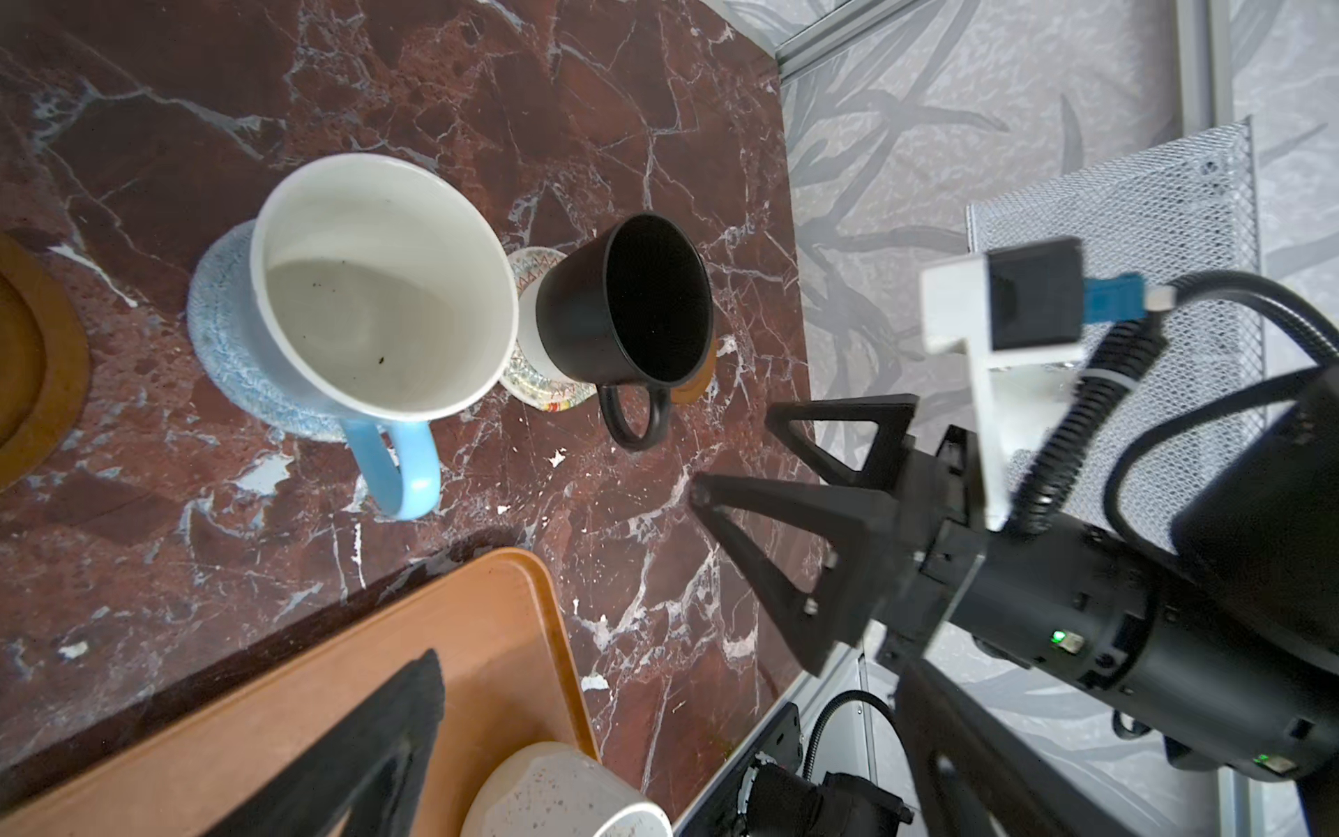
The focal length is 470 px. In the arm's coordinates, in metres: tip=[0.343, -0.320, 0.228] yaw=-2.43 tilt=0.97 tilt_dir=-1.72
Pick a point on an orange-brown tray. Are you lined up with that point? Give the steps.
Orange-brown tray: pixel (485, 614)
Going straight down, the gripper lands at: (344, 559)
Gap right in the image ≈ 0.075 m
Gap up in the image ≈ -0.041 m
Image right, in the arm's axes = (cos(yaw), sin(yaw)) = (cos(-2.43), sin(-2.43)) = (-0.757, -0.653)
Image up, in the arm's axes = (-sin(yaw), cos(yaw)) = (0.653, -0.757)
Move = gap right * image right + gap up * image up = 0.075 * (-0.757, -0.653) + (-0.041) * (0.653, -0.757) = (-0.084, -0.018) m
New position = tip + move = (0.343, -0.320) + (-0.084, -0.018) = (0.259, -0.338) m
Distance to move = sqrt((-0.084)^2 + (-0.018)^2) = 0.086 m
Lined up (within 0.02 m)? 0.086 >= 0.02, so no
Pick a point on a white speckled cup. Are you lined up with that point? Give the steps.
White speckled cup: pixel (551, 792)
Going straight down, the gripper lands at: (344, 559)
Gap right in the image ≈ 0.084 m
Gap up in the image ≈ -0.116 m
Image right, in the arm's axes = (cos(yaw), sin(yaw)) = (cos(-2.43), sin(-2.43)) = (-0.757, -0.653)
Image up, in the arm's axes = (-sin(yaw), cos(yaw)) = (0.653, -0.757)
Move = gap right * image right + gap up * image up = 0.084 * (-0.757, -0.653) + (-0.116) * (0.653, -0.757) = (-0.139, 0.033) m
New position = tip + move = (0.343, -0.320) + (-0.139, 0.033) = (0.204, -0.287) m
Distance to move = sqrt((-0.139)^2 + 0.033^2) = 0.143 m
Lined up (within 0.02 m)? 0.143 >= 0.02, so no
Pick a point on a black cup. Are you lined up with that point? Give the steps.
Black cup: pixel (625, 298)
Going straight down, the gripper lands at: (344, 559)
Gap right in the image ≈ 0.143 m
Gap up in the image ≈ 0.151 m
Image right, in the arm's axes = (cos(yaw), sin(yaw)) = (cos(-2.43), sin(-2.43)) = (-0.757, -0.653)
Image up, in the arm's axes = (-sin(yaw), cos(yaw)) = (0.653, -0.757)
Move = gap right * image right + gap up * image up = 0.143 * (-0.757, -0.653) + 0.151 * (0.653, -0.757) = (-0.010, -0.208) m
New position = tip + move = (0.343, -0.320) + (-0.010, -0.208) = (0.333, -0.528) m
Distance to move = sqrt((-0.010)^2 + (-0.208)^2) = 0.208 m
Lined up (within 0.02 m)? 0.208 >= 0.02, so no
